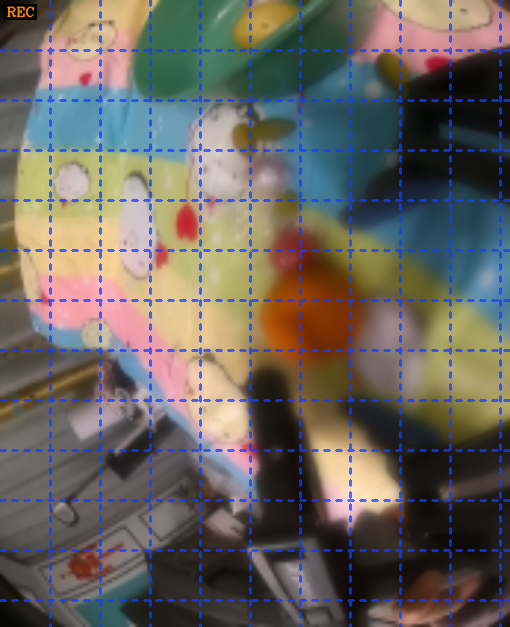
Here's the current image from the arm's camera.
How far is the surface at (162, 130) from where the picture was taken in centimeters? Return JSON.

{"answer_cm": 23.4}

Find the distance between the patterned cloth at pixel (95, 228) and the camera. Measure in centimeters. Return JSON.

{"answer_cm": 38.7}

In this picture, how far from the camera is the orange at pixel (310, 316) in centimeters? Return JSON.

{"answer_cm": 13.2}

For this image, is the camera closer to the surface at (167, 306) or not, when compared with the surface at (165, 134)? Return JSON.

{"answer": false}

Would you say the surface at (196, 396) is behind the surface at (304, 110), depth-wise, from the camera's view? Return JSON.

{"answer": true}

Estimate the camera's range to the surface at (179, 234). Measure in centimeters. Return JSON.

{"answer_cm": 26.5}

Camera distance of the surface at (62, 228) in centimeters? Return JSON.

{"answer_cm": 34.8}

